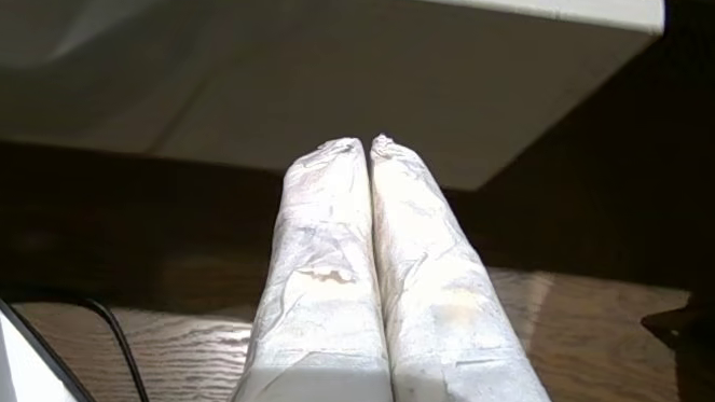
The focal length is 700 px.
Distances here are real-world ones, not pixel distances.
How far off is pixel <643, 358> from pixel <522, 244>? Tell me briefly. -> approx 21 centimeters
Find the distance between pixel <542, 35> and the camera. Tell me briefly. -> Somewhere near 37 centimeters.
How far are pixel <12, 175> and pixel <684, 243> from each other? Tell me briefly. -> 89 centimeters
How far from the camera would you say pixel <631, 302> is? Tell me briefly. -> About 93 centimeters.
